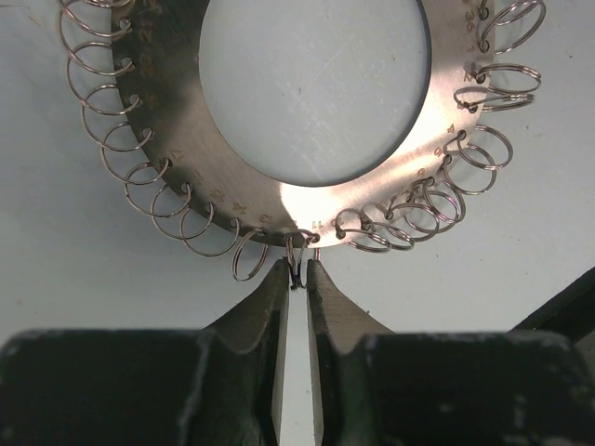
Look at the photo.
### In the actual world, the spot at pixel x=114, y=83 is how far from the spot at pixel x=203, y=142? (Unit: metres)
0.034 m.

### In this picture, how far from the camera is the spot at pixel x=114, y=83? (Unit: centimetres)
12.1 cm.

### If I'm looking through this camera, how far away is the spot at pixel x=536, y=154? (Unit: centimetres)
16.4 cm.

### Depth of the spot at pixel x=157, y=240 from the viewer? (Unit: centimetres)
14.4 cm.

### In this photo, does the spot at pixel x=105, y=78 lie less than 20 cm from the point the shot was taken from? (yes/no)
Yes.

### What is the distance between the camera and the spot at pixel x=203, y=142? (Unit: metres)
0.130 m.

